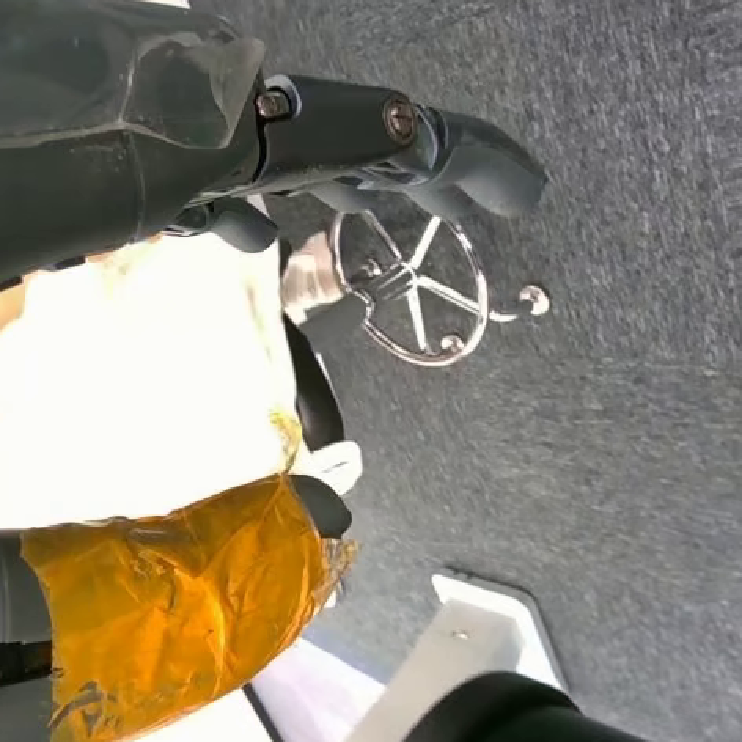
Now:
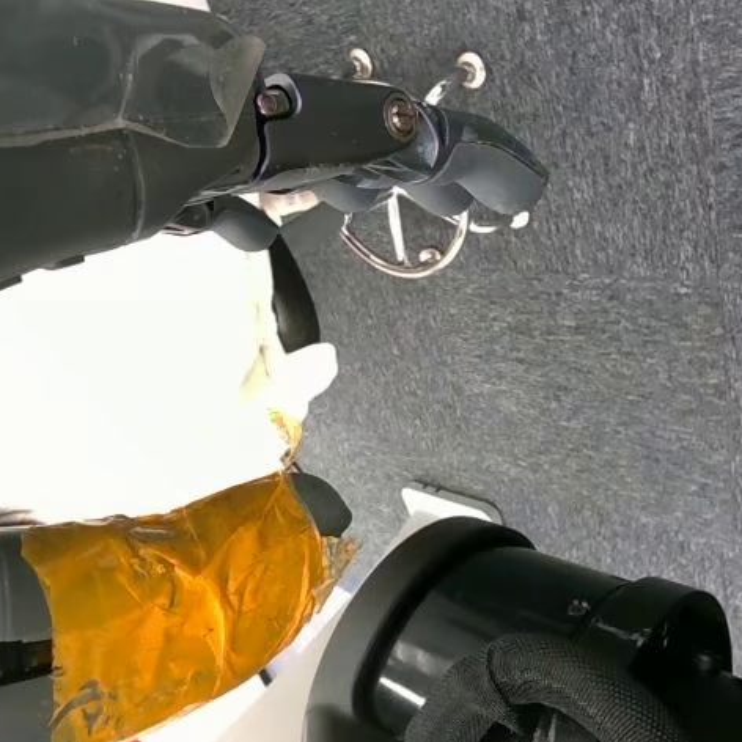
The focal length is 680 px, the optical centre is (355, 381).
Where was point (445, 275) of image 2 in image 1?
[468, 362]
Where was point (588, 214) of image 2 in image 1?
[608, 300]
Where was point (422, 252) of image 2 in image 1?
[443, 339]
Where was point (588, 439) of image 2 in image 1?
[623, 524]
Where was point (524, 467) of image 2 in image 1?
[557, 553]
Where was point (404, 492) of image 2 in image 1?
[435, 579]
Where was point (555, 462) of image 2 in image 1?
[590, 548]
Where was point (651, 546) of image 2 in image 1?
[698, 636]
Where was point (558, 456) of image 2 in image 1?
[593, 541]
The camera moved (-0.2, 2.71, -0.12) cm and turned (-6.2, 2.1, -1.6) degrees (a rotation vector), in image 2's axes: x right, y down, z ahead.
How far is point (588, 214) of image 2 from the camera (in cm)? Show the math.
Same point in image 1: (608, 300)
Lens distortion: small
With the camera's turn undone = (608, 300) rotated by (6.2, -2.1, 1.6) degrees = (588, 233)
Disparity in y = 233 - 214 = 19 px
Pixels from centre = 233 - 381 = -148 px
Depth = (focal length · move down - pixels from centre · move ahead) / disparity = (680 · 2.71 - (-148) · (-0.12)) / 19 = (1842.8 - 17.76) / 19 = 1825.04 / 19 = 96.1 cm
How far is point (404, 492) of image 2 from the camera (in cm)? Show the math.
Same point in image 1: (435, 579)
Lens distortion: small
With the camera's turn undone = (435, 579) rotated by (6.2, -2.1, 1.6) degrees = (404, 503)
Disparity in y = 503 - 492 = 11 px
Pixels from centre = 503 - 381 = 122 px
Depth = (focal length · move down - pixels from centre · move ahead) / disparity = (680 · 2.71 - 122 · (-0.12)) / 11 = (1842.8 - (-14.64)) / 11 = 1857.44 / 11 = 168.9 cm
